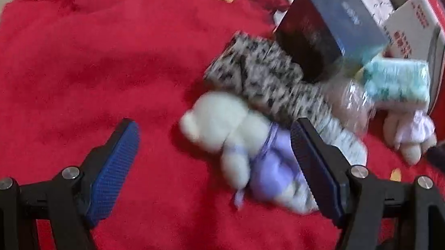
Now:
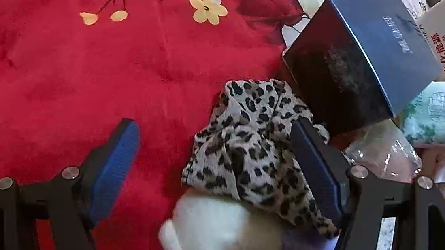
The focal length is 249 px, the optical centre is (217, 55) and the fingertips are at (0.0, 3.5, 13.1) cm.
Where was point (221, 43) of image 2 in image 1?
[233, 13]
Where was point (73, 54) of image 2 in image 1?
[132, 4]
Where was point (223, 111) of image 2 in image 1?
[231, 48]
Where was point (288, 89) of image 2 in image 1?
[276, 44]
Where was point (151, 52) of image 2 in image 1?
[186, 11]
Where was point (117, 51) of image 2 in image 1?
[163, 8]
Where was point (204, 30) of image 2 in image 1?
[222, 4]
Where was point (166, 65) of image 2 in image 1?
[196, 20]
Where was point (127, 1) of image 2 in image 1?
out of view
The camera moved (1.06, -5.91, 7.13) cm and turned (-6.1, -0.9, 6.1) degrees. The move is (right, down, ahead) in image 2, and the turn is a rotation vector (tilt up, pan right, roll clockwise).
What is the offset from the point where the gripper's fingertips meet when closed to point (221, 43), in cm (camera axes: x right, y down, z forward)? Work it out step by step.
In image 1: (233, 13)
Lens distortion: small
Without the rotation = (233, 13) rotated by (6.1, 0.9, -6.1) degrees = (231, -17)
Parallax in y = -17 - 43 = -60 px
Pixels from centre = -17 - 55 = -72 px
Depth = (focal length * move down - pixels from centre * move ahead) / parallax = (249 * (-5.91) - (-72) * 7.13) / (-60) = (-1471.59 - (-513.36)) / (-60) = -958.23 / (-60) = 16.0 cm
Right of the camera = (x - centre x) * depth / focal length = (221 - 217) * 16.0 / 249 = 0.3 cm
Down from the camera = (y - centre y) * depth / focal length = (43 - 55) * 16.0 / 249 = -0.8 cm
Offset = (right, down, depth) - fingertips = (0.3, -0.8, 16.0) - (0.0, 3.5, 13.1) = (0.3, -4.3, 2.9) cm
Would closing now pinch that exact spot? no
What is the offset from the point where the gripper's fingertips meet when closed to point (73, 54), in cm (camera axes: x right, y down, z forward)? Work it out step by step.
In image 1: (132, 4)
Lens distortion: large, but it has little effect on this depth
Without the rotation = (132, 4) rotated by (6.1, 0.9, -6.1) degrees = (128, -14)
Parallax in y = -14 - 54 = -68 px
Pixels from centre = -14 - 55 = -69 px
Depth = (focal length * move down - pixels from centre * move ahead) / parallax = (249 * (-5.91) - (-69) * 7.13) / (-68) = (-1471.59 - (-491.97)) / (-68) = -979.62 / (-68) = 14.4 cm
Right of the camera: about -9.5 cm
Down from the camera: about -0.1 cm
Offset = (right, down, depth) - fingertips = (-9.5, -0.1, 14.4) - (0.0, 3.5, 13.1) = (-9.5, -3.6, 1.3) cm
Would closing now pinch that exact spot? no
